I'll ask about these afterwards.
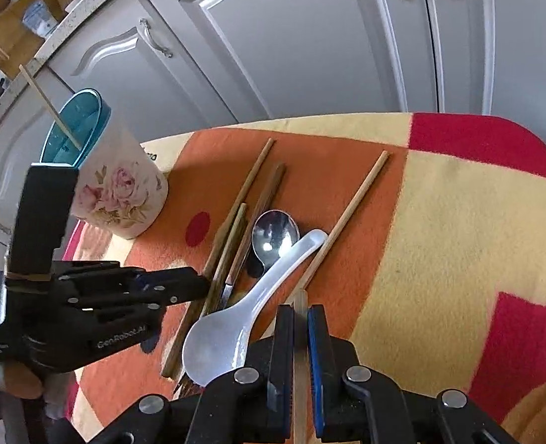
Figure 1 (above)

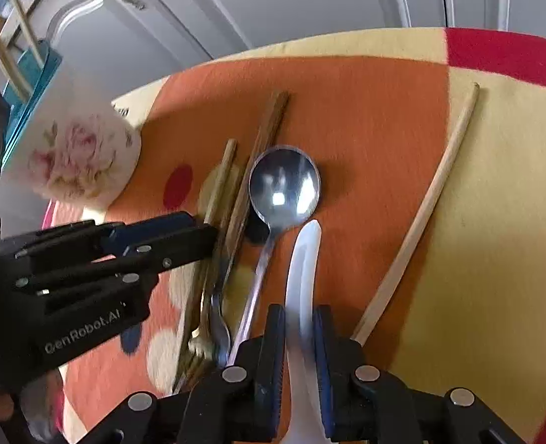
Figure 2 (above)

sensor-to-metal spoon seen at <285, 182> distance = 0.152 metres
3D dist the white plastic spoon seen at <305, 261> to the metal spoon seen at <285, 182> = 0.045 metres
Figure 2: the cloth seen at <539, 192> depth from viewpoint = 0.105 metres
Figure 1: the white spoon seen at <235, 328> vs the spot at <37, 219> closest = the spot at <37, 219>
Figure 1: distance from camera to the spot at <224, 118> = 0.695 metres
